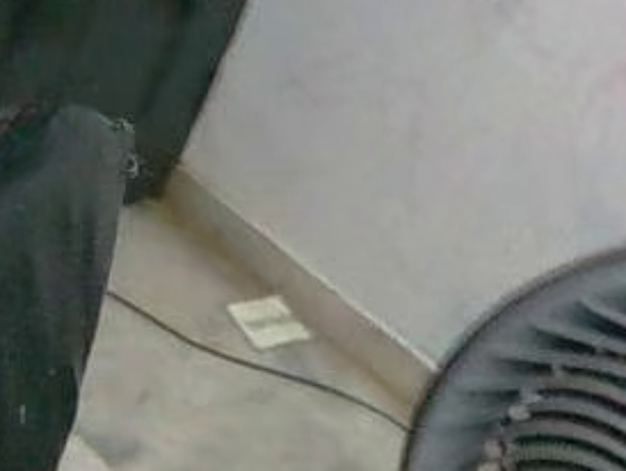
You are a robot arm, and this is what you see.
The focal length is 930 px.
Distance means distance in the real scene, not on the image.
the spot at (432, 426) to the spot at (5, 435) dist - 355 mm
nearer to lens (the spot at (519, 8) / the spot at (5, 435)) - the spot at (5, 435)
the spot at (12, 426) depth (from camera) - 76 mm
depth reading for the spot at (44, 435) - 84 mm
